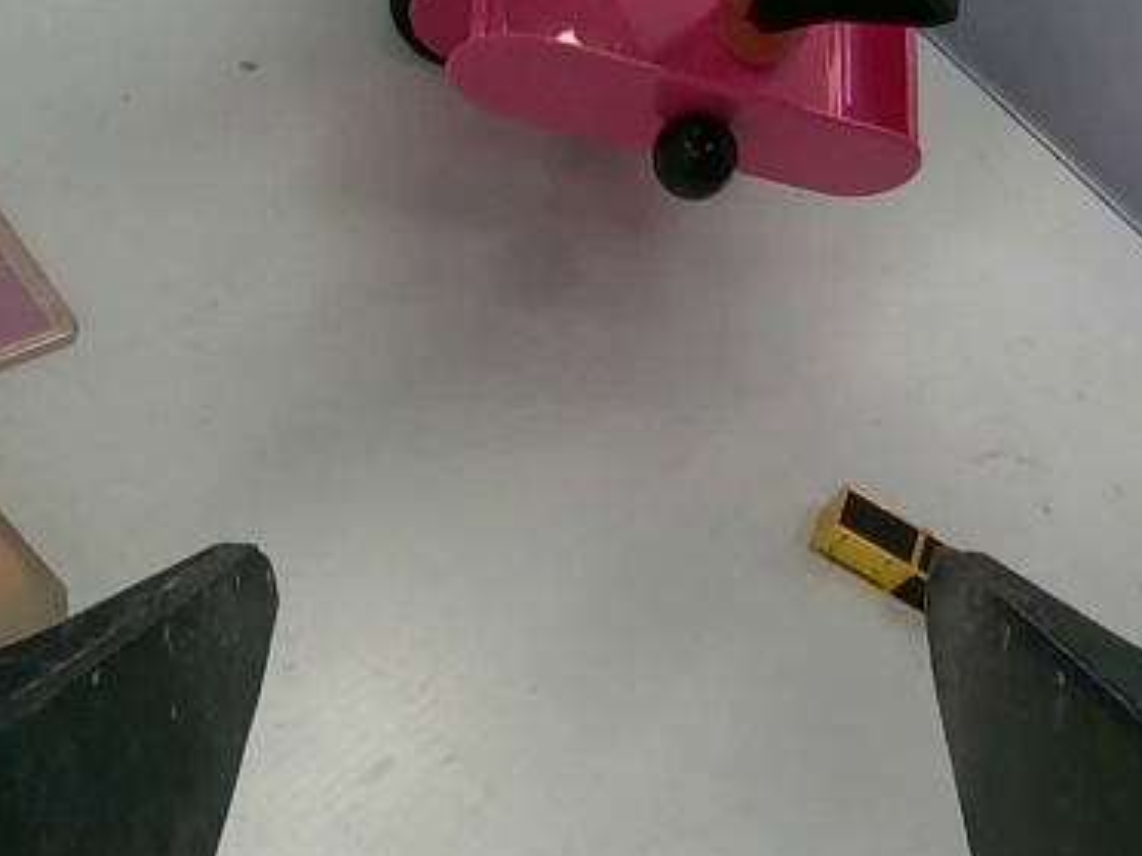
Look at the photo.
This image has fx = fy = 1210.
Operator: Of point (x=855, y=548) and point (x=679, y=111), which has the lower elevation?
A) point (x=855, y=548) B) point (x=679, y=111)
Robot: A
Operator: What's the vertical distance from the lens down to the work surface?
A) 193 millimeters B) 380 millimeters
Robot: B
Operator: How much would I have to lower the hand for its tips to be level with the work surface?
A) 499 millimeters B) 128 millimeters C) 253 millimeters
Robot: C
